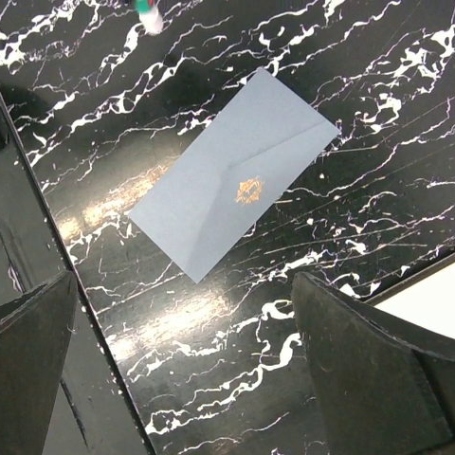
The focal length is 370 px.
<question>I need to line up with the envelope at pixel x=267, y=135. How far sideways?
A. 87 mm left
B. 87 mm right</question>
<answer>B. 87 mm right</answer>
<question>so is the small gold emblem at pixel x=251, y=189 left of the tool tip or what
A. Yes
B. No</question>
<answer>B. No</answer>
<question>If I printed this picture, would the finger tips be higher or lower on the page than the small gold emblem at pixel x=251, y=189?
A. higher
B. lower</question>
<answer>B. lower</answer>
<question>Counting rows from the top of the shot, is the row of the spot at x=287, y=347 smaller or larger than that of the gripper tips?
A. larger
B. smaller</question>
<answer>A. larger</answer>
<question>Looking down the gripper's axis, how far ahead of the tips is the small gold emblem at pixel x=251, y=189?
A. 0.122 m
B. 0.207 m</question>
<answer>B. 0.207 m</answer>
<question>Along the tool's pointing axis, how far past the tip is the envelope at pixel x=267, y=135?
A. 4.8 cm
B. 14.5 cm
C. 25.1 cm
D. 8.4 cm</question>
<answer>C. 25.1 cm</answer>
